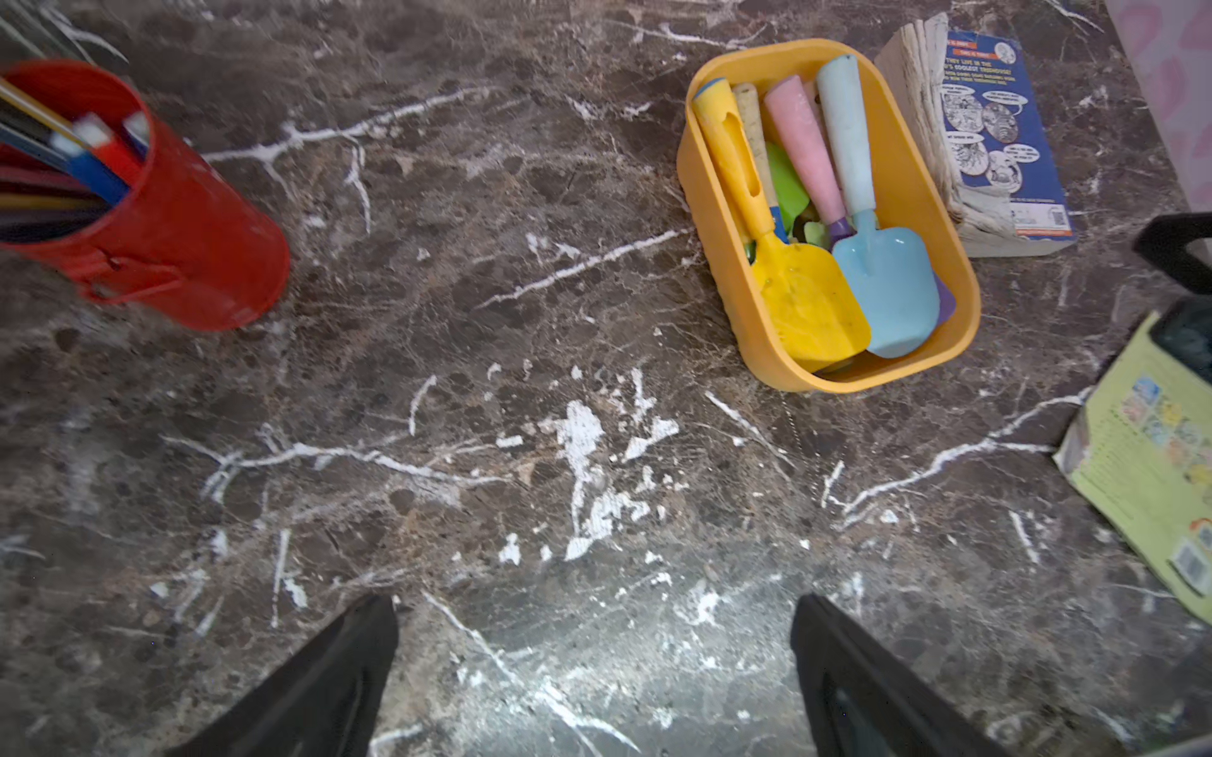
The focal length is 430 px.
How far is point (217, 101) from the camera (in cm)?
33.3
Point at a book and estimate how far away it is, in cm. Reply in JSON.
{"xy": [957, 80], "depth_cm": 37.9}
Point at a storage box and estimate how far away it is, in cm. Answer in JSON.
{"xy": [906, 195], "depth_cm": 32.6}
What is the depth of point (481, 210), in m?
0.338
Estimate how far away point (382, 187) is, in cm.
33.3
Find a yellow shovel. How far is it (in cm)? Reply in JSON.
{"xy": [814, 308], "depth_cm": 30.9}
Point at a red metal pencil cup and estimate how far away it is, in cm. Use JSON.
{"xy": [183, 250], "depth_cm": 23.1}
